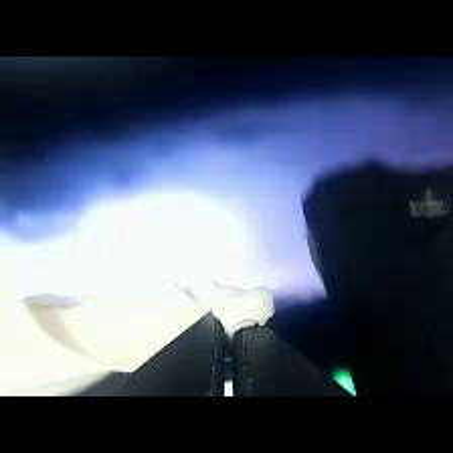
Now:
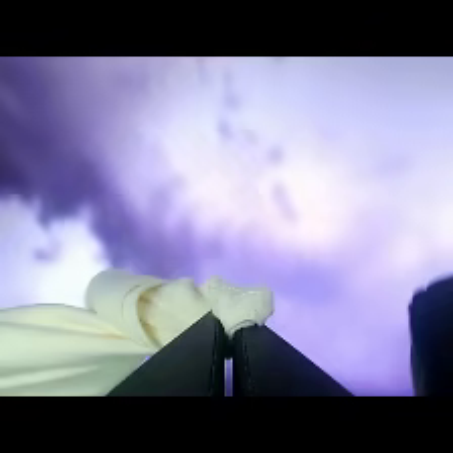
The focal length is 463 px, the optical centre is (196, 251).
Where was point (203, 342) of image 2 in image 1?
on the gripper
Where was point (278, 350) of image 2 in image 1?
on the gripper
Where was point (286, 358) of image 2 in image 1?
on the gripper
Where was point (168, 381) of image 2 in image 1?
on the gripper
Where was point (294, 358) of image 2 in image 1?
on the gripper
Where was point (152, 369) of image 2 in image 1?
on the gripper
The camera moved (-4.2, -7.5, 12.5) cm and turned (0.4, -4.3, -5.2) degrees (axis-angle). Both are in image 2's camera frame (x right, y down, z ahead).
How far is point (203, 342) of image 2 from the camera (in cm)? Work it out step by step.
Match in image 1: it moves with the camera, so can't triangulate
Estimated depth ≈ 13.4 cm
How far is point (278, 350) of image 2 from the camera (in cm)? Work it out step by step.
Match in image 1: it moves with the camera, so can't triangulate
Estimated depth ≈ 12.7 cm
